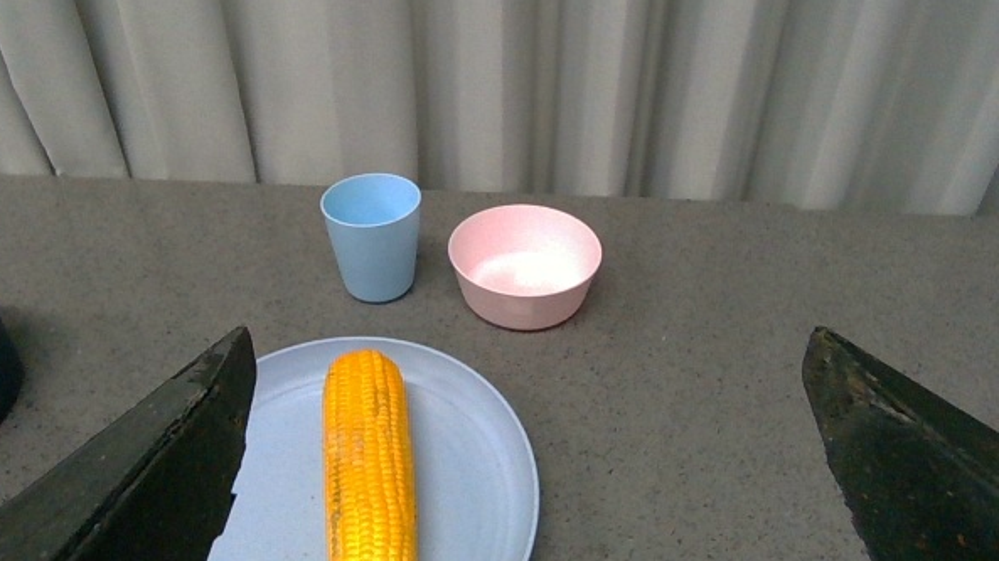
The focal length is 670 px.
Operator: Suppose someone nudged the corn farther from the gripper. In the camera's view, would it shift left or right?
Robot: left
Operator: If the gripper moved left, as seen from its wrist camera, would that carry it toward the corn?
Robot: yes
